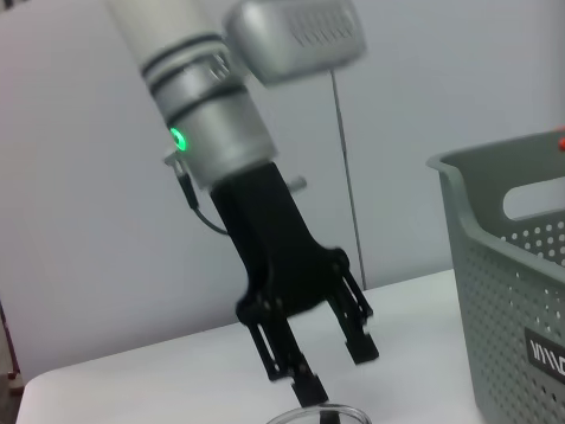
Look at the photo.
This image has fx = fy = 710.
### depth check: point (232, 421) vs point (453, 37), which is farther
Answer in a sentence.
Comparing point (232, 421) with point (453, 37), the object at greater depth is point (453, 37).

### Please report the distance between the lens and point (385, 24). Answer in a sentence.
Seen from the camera, point (385, 24) lies at a depth of 800 millimeters.

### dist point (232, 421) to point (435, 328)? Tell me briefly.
The Euclidean distance from point (232, 421) to point (435, 328) measures 225 millimeters.

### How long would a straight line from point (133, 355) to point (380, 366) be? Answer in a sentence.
The actual distance between point (133, 355) and point (380, 366) is close to 273 millimeters.

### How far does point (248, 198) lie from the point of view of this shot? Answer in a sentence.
From the look of it, point (248, 198) is 448 millimeters from the camera.

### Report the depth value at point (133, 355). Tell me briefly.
Point (133, 355) appears at a camera distance of 760 millimeters.

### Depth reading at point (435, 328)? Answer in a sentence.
From the look of it, point (435, 328) is 695 millimeters from the camera.

